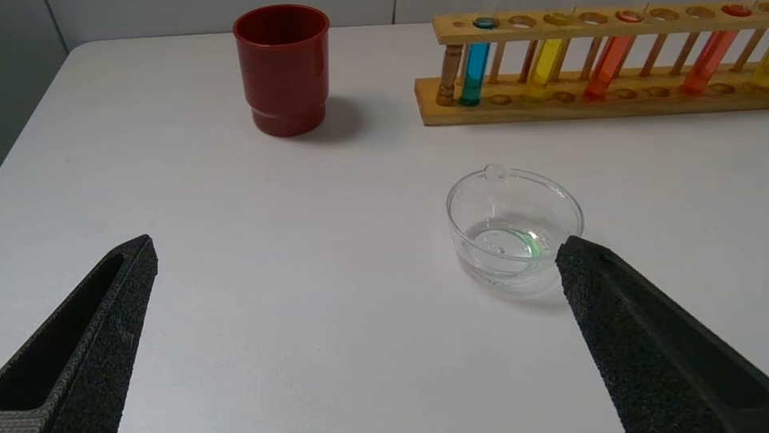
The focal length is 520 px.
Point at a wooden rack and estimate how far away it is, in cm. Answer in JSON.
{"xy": [646, 93], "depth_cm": 48.2}
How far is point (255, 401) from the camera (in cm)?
30.8
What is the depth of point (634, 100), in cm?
47.4
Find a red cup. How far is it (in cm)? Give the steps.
Position in the image: (282, 29)
Endpoints: (241, 70), (327, 70)
Span in pixels = 327 - 241 = 86 px
Physical span ≈ 7.3 cm
Depth = focal length · physical span / span in pixels = 520 · 7.3 / 86 = 44.1 cm
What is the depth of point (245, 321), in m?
0.346
